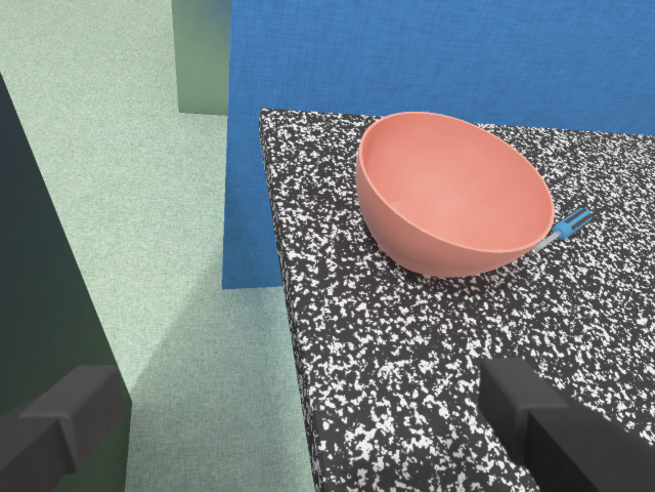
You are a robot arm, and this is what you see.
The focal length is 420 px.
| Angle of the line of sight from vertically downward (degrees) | 41 |
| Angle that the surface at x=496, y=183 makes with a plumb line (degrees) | 21 |
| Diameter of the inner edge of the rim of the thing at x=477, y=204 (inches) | 5.8 |
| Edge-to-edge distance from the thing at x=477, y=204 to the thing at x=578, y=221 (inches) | 1.9 |
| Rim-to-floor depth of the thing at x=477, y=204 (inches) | 2.8 |
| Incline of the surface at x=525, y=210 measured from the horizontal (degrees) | 73 |
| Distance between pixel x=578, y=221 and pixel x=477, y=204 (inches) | 4.6 |
